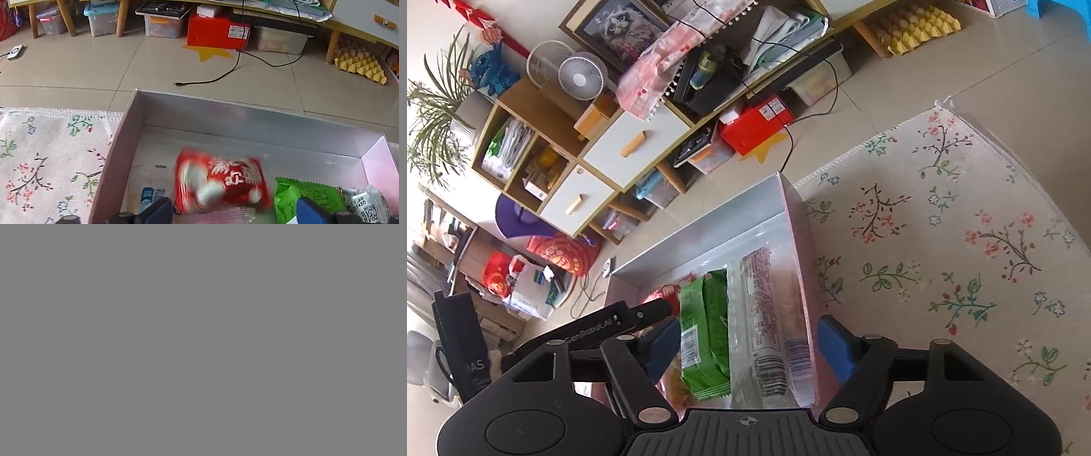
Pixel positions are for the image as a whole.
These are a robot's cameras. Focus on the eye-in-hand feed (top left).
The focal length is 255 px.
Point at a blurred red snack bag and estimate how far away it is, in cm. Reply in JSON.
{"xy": [221, 183], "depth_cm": 17.4}
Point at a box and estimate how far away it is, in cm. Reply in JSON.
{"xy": [253, 124], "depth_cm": 22.7}
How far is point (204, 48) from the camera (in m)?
0.897
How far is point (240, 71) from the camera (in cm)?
85.2
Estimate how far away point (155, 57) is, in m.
0.824
